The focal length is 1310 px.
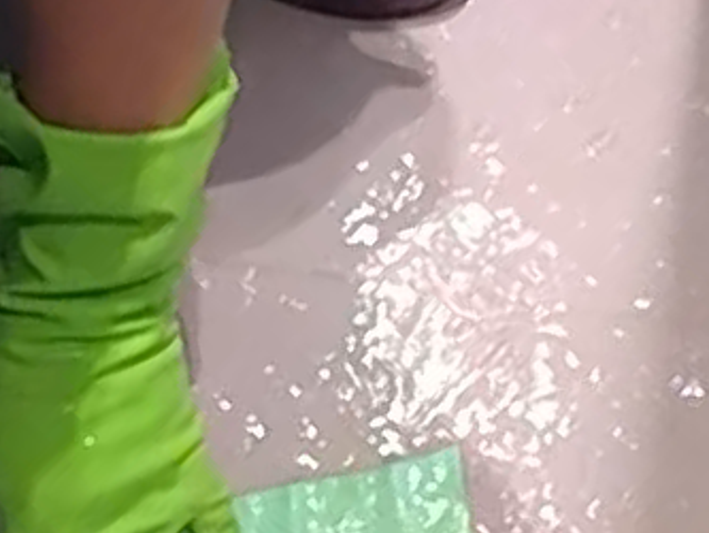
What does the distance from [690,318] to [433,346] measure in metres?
0.12

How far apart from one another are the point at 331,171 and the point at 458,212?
0.206 feet

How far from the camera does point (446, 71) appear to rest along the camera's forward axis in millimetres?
640

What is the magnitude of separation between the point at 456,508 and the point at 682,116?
8.75 inches

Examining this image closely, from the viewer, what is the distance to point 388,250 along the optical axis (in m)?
0.61

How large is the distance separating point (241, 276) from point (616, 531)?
0.662 feet

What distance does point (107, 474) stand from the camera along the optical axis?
460mm

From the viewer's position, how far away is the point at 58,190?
16.35 inches

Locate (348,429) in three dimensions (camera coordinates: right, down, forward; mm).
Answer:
(-2, 70, 578)

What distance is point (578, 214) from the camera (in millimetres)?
615

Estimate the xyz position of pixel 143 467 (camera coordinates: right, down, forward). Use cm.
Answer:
(-7.3, 6.9, 46.4)

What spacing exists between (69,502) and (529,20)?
33.6 cm

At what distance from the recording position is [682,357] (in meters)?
0.60

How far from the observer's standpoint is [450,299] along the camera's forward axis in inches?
23.61

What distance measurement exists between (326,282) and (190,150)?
0.619 feet

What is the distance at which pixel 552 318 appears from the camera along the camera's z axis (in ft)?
1.95

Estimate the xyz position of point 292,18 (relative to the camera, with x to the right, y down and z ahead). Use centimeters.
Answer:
(-3.1, -12.4, 65.0)

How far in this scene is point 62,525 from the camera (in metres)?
0.46
